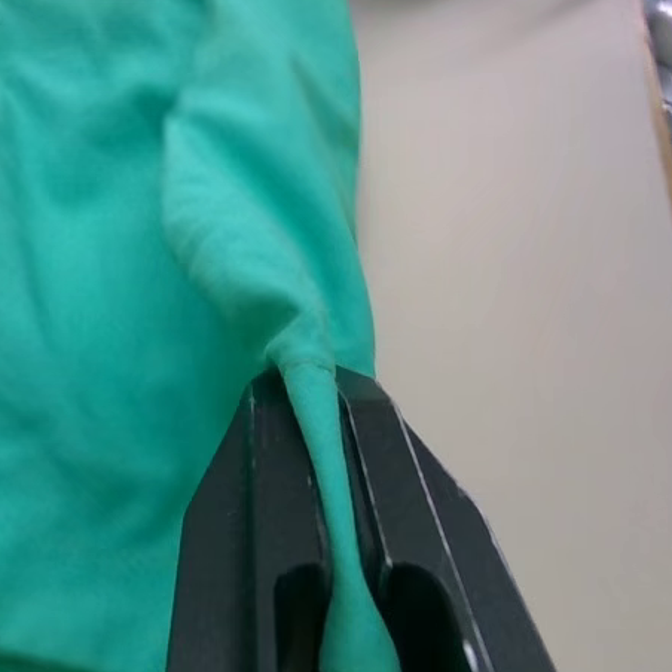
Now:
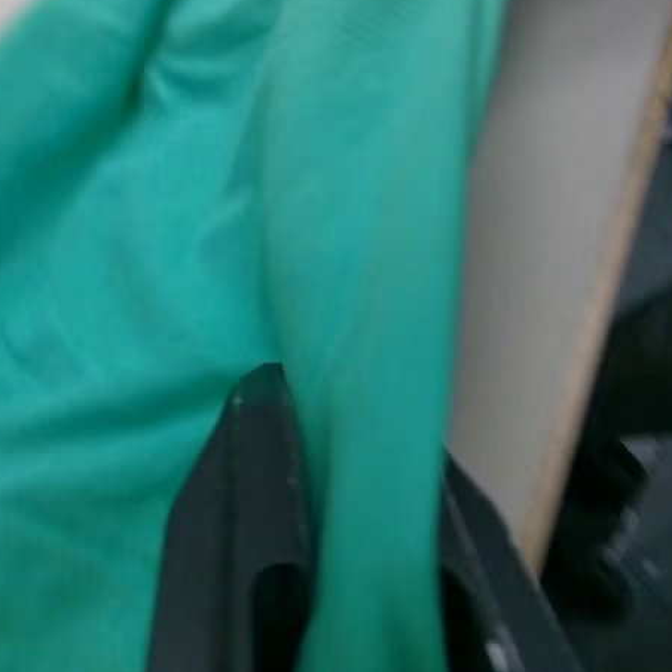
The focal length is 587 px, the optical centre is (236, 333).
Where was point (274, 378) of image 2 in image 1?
on the gripper
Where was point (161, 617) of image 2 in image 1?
on the gripper
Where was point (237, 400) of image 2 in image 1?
on the gripper
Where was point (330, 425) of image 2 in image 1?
moved
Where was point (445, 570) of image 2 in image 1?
on the gripper
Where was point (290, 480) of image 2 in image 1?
on the gripper
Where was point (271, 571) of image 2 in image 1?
on the gripper
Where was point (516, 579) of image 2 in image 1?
on the gripper
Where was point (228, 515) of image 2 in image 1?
on the gripper
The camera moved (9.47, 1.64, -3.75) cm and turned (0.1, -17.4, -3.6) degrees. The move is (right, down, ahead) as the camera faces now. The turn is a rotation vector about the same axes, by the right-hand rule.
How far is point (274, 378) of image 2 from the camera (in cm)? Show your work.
In image 1: it moves with the camera, so can't triangulate
Depth by eye ≈ 7.6 cm
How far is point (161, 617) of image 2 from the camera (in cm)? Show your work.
In image 1: it moves with the camera, so can't triangulate
Depth by eye ≈ 5.7 cm
